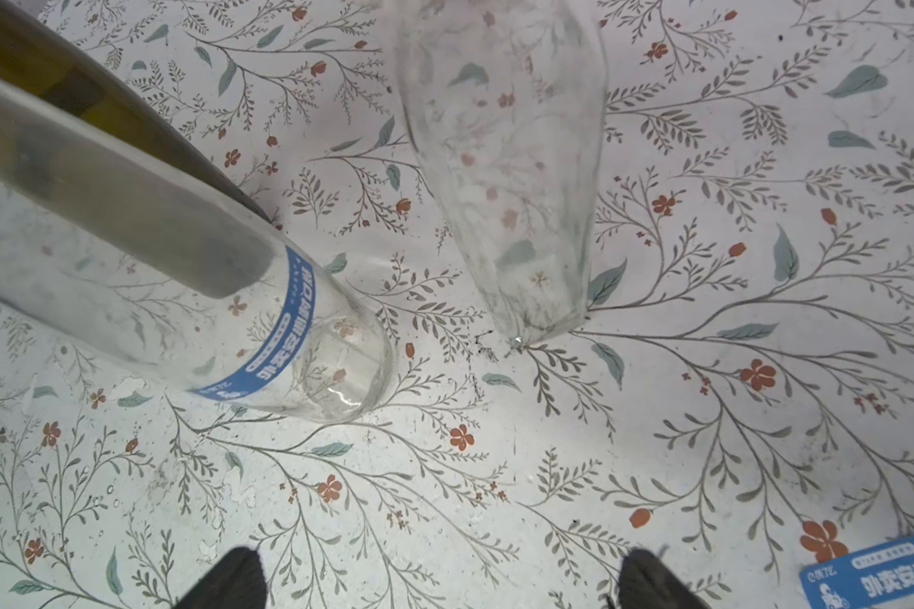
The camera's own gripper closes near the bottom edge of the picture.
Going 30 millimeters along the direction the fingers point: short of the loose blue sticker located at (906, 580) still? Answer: yes
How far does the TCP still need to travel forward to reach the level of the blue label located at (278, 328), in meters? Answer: 0.105 meters
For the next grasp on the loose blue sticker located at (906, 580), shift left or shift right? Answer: right
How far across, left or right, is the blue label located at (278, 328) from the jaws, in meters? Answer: left 0.068 meters
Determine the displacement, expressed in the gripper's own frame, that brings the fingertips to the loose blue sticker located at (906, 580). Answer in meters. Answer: right 0.209 meters / down 0.105 meters / forward 0.076 meters
